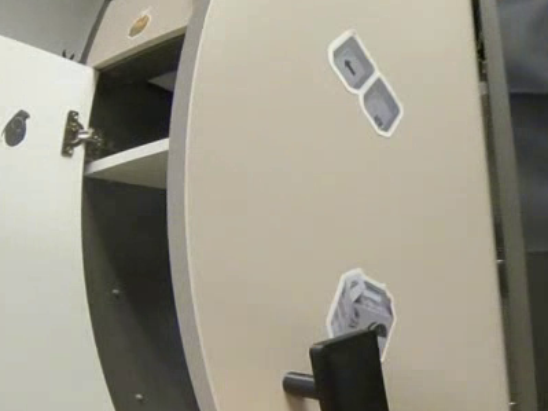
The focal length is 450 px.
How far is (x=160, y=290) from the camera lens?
2.218 ft

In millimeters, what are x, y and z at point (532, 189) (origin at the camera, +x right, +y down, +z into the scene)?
(551, -51, 832)

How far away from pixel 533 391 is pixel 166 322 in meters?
0.55

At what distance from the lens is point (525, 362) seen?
279 millimetres

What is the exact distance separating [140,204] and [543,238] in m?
0.80

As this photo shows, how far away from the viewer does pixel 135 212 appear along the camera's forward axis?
0.65 m

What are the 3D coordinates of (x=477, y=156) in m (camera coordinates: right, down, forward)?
(0.151, -0.045, 0.306)

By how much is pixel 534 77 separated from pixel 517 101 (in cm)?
8.9

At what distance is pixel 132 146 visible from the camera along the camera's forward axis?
640 mm

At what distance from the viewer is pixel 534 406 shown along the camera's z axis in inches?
10.71

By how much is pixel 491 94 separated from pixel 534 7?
0.90 metres

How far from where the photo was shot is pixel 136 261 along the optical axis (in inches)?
25.18

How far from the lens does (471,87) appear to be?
0.32 metres

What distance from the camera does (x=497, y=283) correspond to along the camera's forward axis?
299 mm

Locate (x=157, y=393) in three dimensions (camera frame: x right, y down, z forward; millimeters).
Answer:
(-206, 292, 600)

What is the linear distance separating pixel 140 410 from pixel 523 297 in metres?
0.54

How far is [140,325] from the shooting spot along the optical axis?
61.6 centimetres
